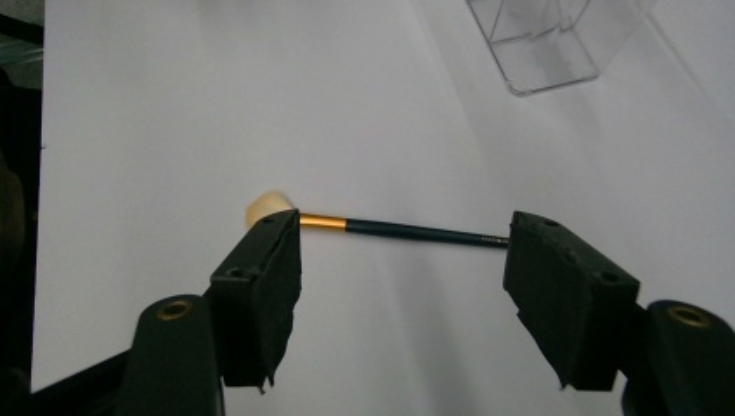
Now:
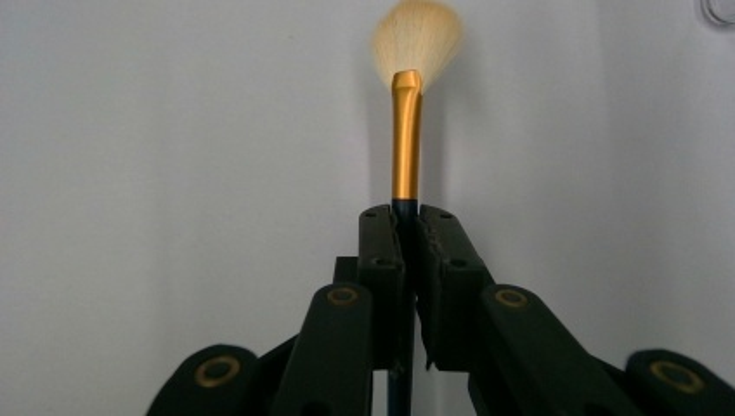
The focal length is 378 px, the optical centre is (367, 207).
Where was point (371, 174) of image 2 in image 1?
[348, 192]
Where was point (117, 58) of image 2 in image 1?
[182, 151]
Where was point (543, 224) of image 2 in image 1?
[454, 203]
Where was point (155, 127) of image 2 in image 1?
[209, 186]
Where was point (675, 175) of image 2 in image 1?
[519, 166]
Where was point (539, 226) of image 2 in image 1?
[452, 204]
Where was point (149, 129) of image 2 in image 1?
[205, 188]
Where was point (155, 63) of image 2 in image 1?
[207, 151]
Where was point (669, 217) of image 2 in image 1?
[522, 188]
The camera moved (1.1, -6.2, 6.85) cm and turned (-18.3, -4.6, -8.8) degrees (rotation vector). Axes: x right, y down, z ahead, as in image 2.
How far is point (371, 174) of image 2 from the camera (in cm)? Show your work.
In image 1: (348, 192)
Lens distortion: small
Corrected for the turn = (348, 192) rotated by (18.3, 4.6, 8.8) degrees = (391, 65)
Disparity in y = 65 - 174 = -109 px
Pixels from centre = 65 - 207 = -142 px
Depth = (focal length * move down - pixels from centre * move ahead) / disparity = (378 * (-6.2) - (-142) * 6.85) / (-109) = (-2343.6 - (-972.7)) / (-109) = -1370.9 / (-109) = 12.6 cm
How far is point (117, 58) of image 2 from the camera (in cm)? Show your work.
In image 1: (182, 151)
Lens distortion: small
Corrected for the turn = (182, 151) rotated by (18.3, 4.6, 8.8) degrees = (220, -7)
Disparity in x = 220 - 117 = 103 px
Pixels from centre = 220 - 367 = -147 px
Depth = (focal length * move right - pixels from centre * move ahead) / disparity = (378 * 1.1 - (-147) * 6.85) / 103 = (415.8 - (-1006.95)) / 103 = 1422.75 / 103 = 13.8 cm
